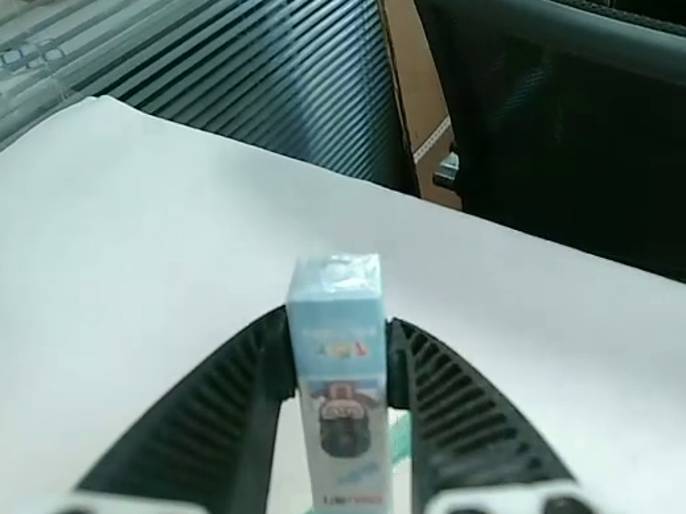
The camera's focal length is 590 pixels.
**Question:** Determine whether the small light-blue box seen at (339, 385) or the spot at pixel (640, 489) is closer to the camera.
**Answer:** The small light-blue box seen at (339, 385)

**Question:** Find out if the spot at pixel (336, 475) is farther than 0.3 m from the camera
True or false?
**Answer:** False

**Question:** I want to know how far the spot at pixel (625, 284) is from the camera.
**Answer:** Roughly 0.380 m

**Question:** how far the spot at pixel (522, 371) from the small light-blue box seen at (339, 385)
**Answer:** Roughly 0.255 m

**Question:** What is the depth value of the spot at pixel (365, 348)?
**Answer:** Roughly 0.127 m

